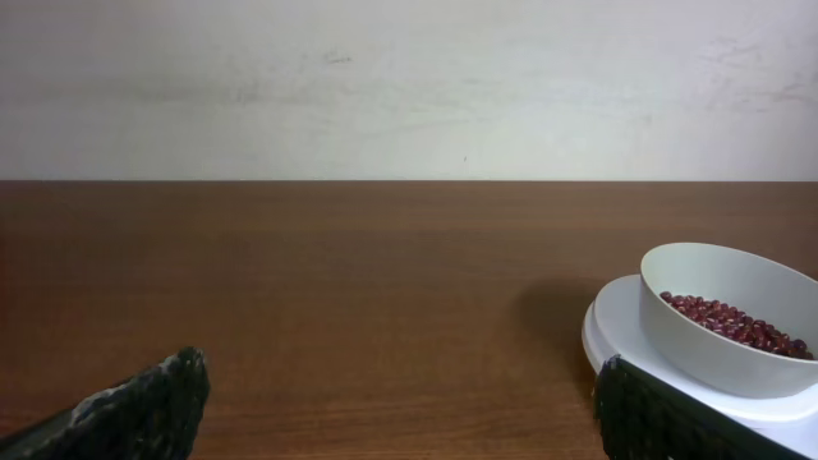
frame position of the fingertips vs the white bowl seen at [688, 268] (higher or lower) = lower
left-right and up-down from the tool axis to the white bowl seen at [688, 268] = 8.6 inches right; 3.8 inches down
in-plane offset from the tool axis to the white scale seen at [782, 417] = 8.9 inches right; 5.5 inches down
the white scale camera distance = 9.8 inches
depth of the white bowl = 12.7 inches
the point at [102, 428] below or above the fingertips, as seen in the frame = below
